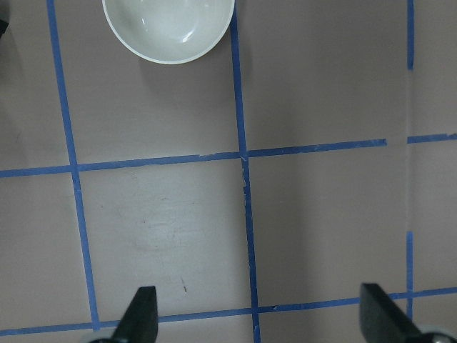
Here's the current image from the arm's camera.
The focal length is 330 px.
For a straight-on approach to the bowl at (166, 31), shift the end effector 10cm to the left and 21cm up.
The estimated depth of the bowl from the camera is 44cm.
